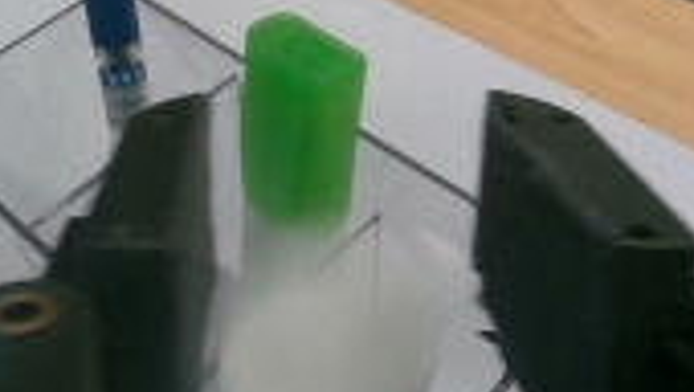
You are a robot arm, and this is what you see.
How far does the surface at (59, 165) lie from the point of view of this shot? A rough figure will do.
21 cm
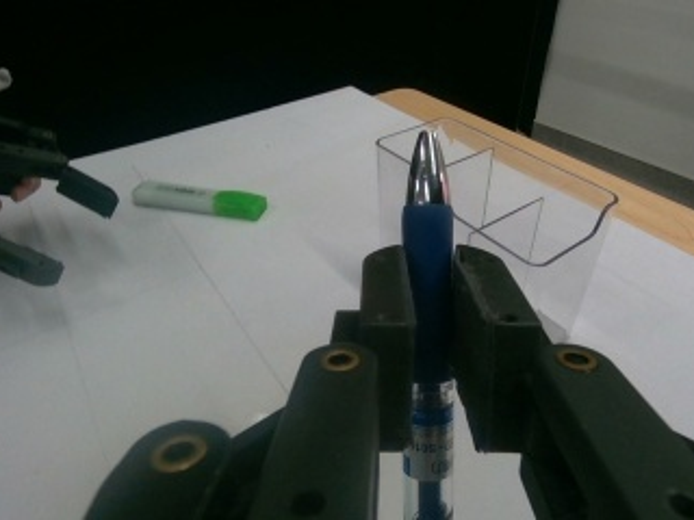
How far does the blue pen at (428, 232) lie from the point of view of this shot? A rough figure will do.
9 cm
